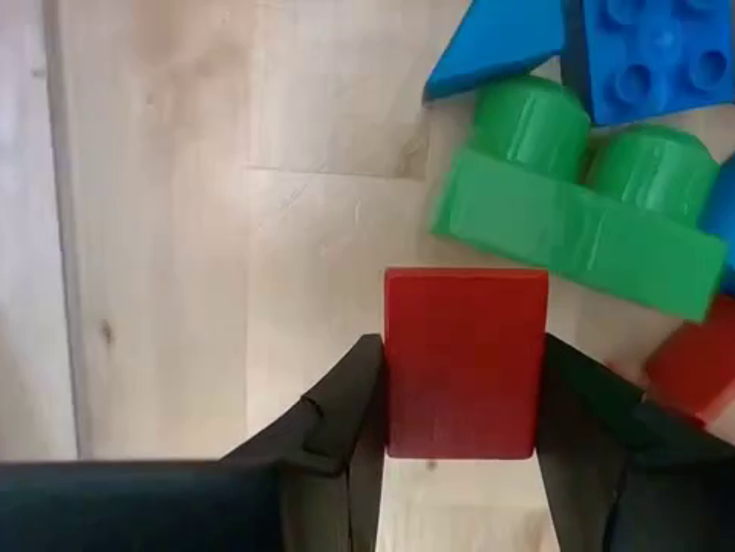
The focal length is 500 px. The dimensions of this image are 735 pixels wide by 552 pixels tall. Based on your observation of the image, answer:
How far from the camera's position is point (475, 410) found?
9.3cm

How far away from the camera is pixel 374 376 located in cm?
8.3

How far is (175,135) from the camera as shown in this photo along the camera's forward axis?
5.31 inches

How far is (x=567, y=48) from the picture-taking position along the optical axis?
0.373 ft

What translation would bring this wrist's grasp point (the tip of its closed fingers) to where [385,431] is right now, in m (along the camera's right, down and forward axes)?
(-0.015, 0.009, -0.016)

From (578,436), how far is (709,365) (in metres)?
0.07

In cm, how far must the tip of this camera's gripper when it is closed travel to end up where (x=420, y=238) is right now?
4.2

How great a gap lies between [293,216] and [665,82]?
96 millimetres

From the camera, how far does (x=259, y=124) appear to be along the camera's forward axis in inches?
5.23

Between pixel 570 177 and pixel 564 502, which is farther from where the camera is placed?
pixel 570 177

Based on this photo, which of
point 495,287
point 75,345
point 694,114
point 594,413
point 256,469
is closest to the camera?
point 256,469

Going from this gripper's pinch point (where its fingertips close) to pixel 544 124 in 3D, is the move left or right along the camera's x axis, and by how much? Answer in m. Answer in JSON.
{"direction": "right", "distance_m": 0.019}

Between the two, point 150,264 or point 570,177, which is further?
point 150,264

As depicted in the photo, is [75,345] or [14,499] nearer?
[14,499]

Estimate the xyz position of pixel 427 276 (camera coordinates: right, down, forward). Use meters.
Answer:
(0.011, 0.000, 0.089)

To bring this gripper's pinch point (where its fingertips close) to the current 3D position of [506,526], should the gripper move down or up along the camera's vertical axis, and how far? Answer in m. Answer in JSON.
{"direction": "down", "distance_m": 0.060}

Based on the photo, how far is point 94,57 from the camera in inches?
5.19

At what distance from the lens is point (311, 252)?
0.456 feet

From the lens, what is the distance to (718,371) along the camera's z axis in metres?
0.12

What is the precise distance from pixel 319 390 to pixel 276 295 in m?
0.07

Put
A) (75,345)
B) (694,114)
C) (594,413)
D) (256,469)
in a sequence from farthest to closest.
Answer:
(75,345)
(694,114)
(594,413)
(256,469)

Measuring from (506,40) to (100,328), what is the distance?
131 millimetres

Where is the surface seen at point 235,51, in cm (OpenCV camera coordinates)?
(-3.3, -5.7, 12.9)

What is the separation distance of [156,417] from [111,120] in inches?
3.35

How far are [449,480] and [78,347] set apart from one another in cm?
11.7

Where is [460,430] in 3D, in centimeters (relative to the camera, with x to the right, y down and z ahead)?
(1.8, 3.0, 9.5)

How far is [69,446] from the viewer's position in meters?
0.16
